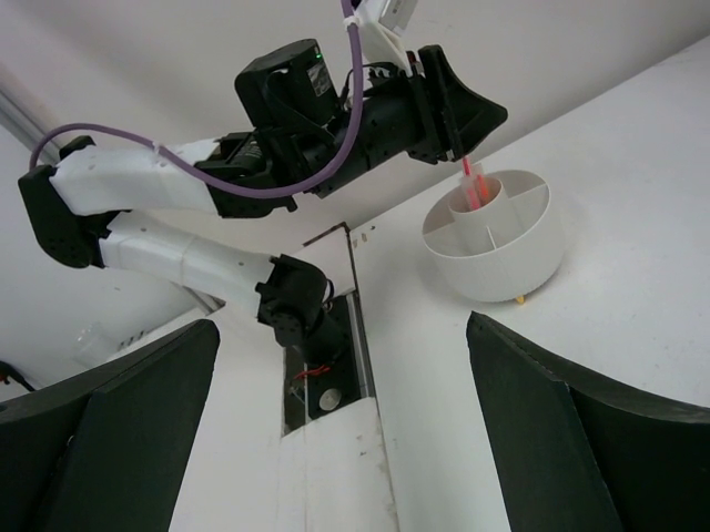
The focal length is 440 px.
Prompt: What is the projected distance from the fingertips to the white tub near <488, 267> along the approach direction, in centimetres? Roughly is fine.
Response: 21

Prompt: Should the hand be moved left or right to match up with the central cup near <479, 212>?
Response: right

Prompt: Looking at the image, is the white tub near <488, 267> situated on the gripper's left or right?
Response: right

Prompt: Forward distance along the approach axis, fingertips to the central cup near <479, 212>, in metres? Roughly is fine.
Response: 0.26

